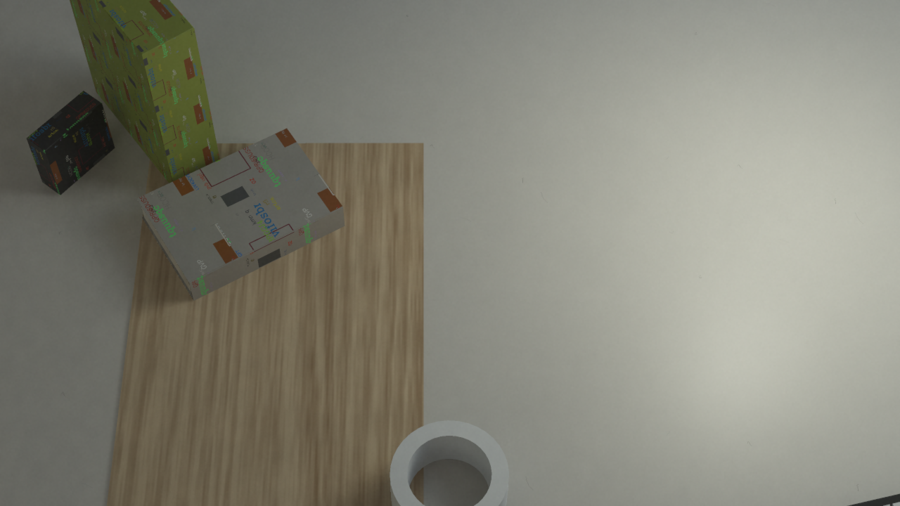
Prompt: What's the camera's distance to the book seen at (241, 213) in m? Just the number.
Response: 1.54

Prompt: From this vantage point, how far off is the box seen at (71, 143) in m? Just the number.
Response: 1.56

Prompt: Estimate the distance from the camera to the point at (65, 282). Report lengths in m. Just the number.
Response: 1.53

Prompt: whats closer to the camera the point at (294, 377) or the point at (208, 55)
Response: point at (294, 377)

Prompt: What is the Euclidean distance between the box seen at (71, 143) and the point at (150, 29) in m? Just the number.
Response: 0.19

